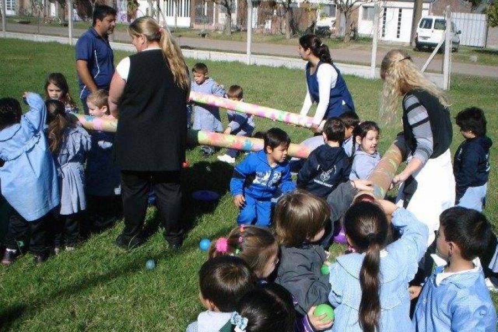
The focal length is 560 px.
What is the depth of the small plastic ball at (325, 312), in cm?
332.3
